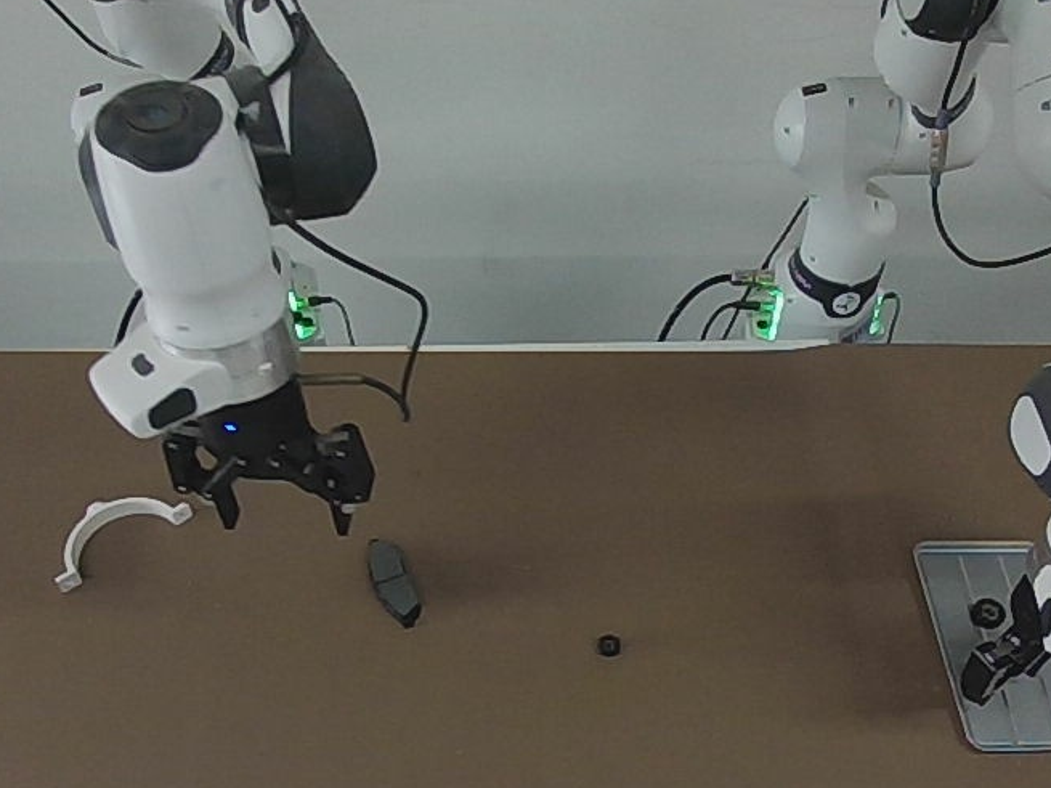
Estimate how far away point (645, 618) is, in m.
1.016
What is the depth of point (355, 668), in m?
0.977
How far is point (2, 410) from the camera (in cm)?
117.0
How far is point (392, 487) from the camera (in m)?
1.110
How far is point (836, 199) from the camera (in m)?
1.192
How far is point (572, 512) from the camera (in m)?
1.099
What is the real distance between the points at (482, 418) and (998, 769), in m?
0.669
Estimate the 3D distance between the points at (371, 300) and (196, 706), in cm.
120.4
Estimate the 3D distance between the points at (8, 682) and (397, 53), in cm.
113.4
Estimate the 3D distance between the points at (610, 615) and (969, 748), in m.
0.366
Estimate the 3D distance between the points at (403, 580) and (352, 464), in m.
0.325
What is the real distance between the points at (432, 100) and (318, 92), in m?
1.108
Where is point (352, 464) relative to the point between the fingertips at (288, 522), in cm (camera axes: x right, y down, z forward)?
6.7, -4.1, -7.7
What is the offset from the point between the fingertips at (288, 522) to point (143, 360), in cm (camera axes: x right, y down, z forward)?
-4.4, -9.9, -17.8
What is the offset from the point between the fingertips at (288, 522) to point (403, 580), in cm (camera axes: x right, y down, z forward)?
6.0, 5.7, 23.3
